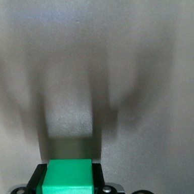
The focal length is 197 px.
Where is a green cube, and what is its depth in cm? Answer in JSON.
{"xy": [68, 190], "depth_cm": 12.4}
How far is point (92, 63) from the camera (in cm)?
13.9
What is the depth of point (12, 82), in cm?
14.5
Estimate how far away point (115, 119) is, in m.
0.156
